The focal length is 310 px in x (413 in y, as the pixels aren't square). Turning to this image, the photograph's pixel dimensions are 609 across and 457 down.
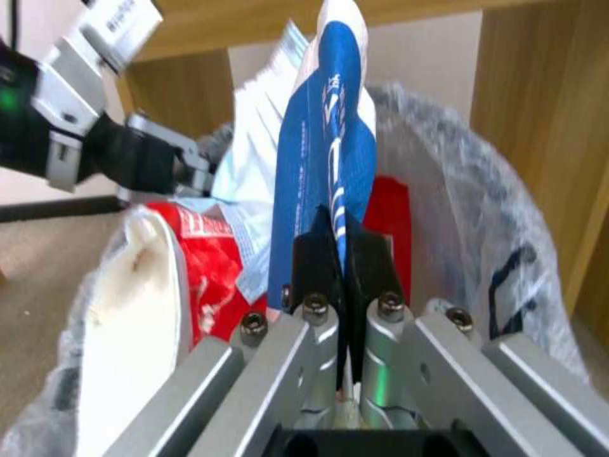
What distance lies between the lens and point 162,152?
159 mm

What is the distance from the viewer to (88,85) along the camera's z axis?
14.7 cm

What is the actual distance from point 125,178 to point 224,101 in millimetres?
560

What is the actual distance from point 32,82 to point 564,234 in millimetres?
586

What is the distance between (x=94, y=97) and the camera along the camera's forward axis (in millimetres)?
147

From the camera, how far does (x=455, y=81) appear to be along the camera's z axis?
0.756 meters

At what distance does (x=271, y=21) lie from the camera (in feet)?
1.044

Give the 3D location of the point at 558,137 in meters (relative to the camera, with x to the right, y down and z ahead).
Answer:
(0.365, -0.096, 0.439)

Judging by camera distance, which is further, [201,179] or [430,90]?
[430,90]

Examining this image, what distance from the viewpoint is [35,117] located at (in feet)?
0.444

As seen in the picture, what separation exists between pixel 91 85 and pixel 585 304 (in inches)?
28.73

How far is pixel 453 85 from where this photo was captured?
2.494ft

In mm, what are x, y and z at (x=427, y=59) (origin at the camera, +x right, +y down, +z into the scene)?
(295, -303, 742)

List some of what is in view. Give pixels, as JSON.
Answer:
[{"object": "blue-white wrapper", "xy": [327, 152]}]

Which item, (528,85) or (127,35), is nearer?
(127,35)

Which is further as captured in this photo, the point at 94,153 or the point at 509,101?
the point at 509,101

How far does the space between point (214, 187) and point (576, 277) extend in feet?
1.653

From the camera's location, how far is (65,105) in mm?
139
